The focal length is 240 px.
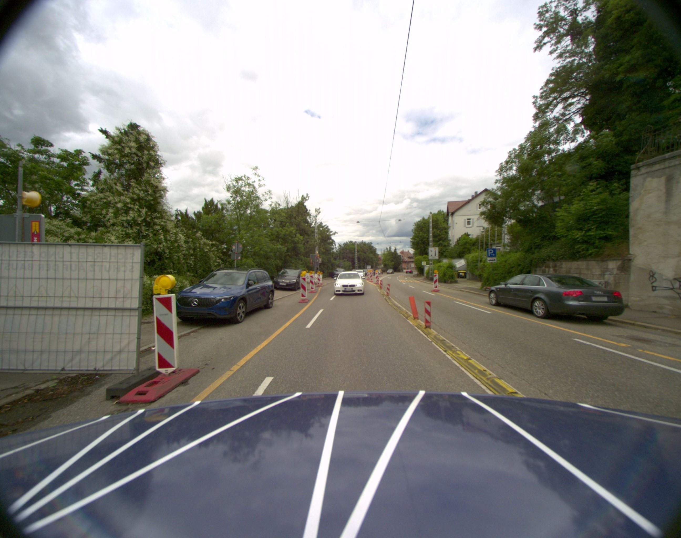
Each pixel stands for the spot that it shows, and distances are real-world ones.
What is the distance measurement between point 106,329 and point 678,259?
13458 millimetres

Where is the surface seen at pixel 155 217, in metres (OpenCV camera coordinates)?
(-8.98, -2.59, 11.51)

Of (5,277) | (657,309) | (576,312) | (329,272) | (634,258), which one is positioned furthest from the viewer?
(329,272)

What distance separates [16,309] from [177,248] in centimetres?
1023

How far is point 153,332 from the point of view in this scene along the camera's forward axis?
129 inches

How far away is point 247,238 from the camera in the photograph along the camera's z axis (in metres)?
19.3

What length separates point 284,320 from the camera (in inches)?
322

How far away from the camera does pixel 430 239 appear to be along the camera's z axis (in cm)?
4875

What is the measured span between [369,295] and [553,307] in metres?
9.34

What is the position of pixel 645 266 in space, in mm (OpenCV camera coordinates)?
(9739, -160, 7668)

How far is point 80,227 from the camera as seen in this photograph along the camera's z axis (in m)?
10.9

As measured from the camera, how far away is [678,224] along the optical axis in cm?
688

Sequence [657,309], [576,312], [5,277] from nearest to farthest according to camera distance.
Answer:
[5,277] → [576,312] → [657,309]

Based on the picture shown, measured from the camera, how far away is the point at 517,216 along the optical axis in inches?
491

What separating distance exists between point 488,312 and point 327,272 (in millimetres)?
30503

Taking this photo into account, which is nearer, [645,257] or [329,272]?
[645,257]

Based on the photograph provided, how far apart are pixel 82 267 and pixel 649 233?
13980mm

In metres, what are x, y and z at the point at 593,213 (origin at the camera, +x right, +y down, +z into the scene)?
(9.58, -2.21, 9.12)

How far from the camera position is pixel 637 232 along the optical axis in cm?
788

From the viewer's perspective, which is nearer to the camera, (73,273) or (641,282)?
(73,273)

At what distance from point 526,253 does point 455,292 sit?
5206mm

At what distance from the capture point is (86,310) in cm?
327

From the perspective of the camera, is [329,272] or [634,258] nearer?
[634,258]
